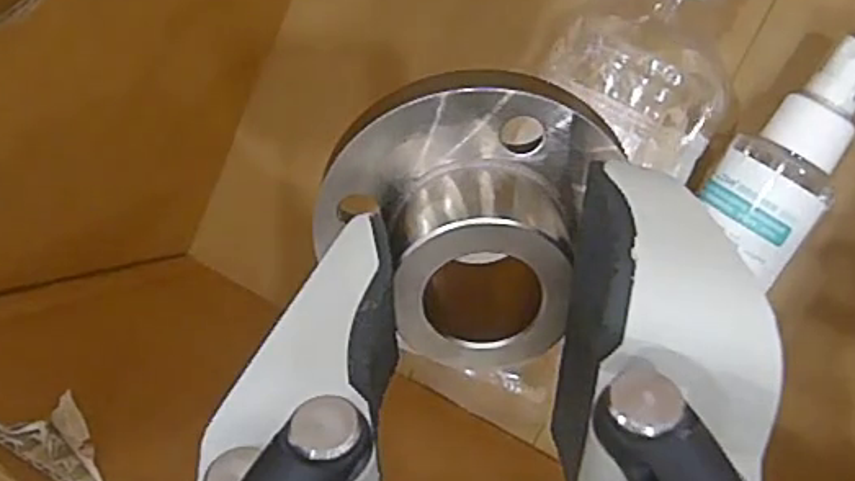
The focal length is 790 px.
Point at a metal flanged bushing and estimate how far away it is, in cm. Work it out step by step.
Location: (474, 164)
Endpoints: (412, 350), (502, 72)
Size in the image = sqrt((502 - 412)^2 + (350 - 72)^2) = 292 px
Actual size: about 4.9 cm
Distance from the camera = focal length * actual size / size in the image = 790 * 4.9 / 292 = 13.3 cm
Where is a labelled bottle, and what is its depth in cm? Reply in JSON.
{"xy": [633, 49], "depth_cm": 25.1}
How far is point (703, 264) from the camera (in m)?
0.102
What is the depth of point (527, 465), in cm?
29.7
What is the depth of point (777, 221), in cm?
25.7
